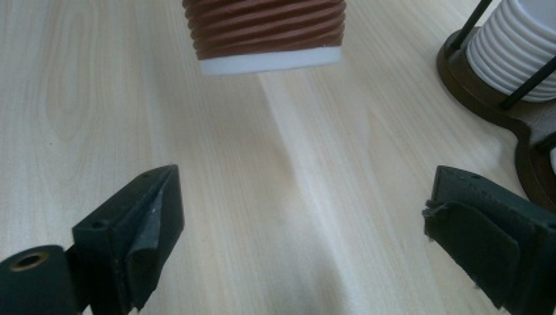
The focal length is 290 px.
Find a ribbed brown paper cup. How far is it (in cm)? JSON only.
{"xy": [253, 36], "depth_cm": 9.4}
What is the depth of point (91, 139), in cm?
17.5
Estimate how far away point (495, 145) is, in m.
0.20
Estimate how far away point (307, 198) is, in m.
0.17
